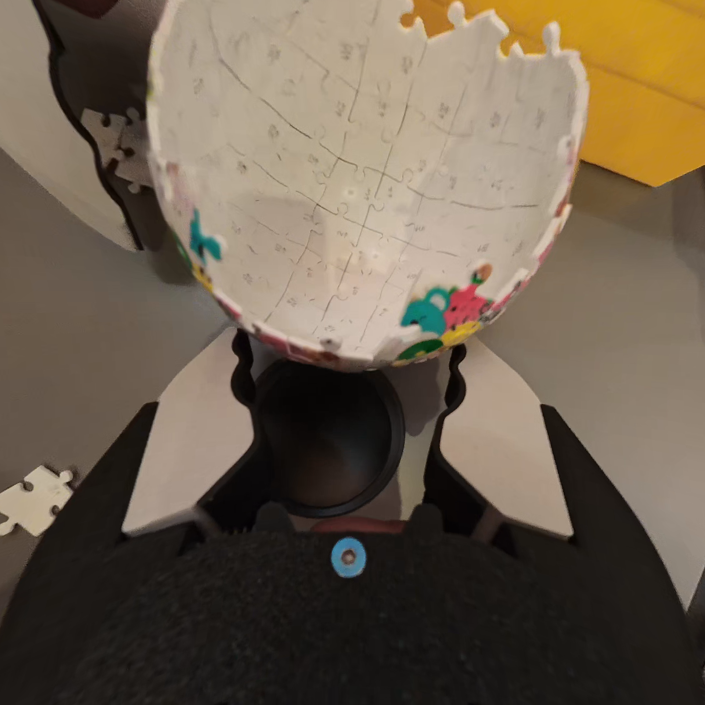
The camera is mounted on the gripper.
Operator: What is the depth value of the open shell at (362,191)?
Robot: 5.4 in.
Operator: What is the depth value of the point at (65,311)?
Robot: 6.1 in.
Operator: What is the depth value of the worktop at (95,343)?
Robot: 6.1 in.
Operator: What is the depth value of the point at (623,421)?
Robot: 7.1 in.
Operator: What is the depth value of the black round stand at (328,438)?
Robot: 6.0 in.
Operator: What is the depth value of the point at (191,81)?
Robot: 3.2 in.
